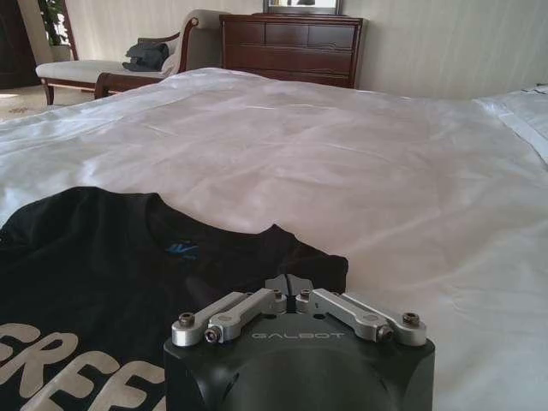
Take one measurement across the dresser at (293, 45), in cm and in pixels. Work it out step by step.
True span ≈ 114.3 cm
Edges: (223, 37), (360, 53)
Span in the image = √((360 − 223)² + (53 − 37)²) = 138 px
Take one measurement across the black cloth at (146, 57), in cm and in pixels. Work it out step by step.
True span ≈ 36.0 cm
Edges: (128, 57), (167, 57)
Span in the image = 167 − 128 = 39 px
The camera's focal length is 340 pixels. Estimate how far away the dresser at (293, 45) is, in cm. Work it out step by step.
Depth = focal length × true span / span in the image = 340 × 114.3 / 138 = 281.6 cm
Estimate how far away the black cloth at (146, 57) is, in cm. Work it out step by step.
Depth = focal length × true span / span in the image = 340 × 36.0 / 39 = 313.8 cm
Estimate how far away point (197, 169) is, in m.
0.53
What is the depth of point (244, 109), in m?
0.86
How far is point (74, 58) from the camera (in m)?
3.98
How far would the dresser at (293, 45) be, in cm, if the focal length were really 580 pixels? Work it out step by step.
Depth = focal length × true span / span in the image = 580 × 114.3 / 138 = 480.4 cm
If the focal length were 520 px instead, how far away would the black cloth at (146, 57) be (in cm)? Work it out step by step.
Depth = focal length × true span / span in the image = 520 × 36.0 / 39 = 480.0 cm
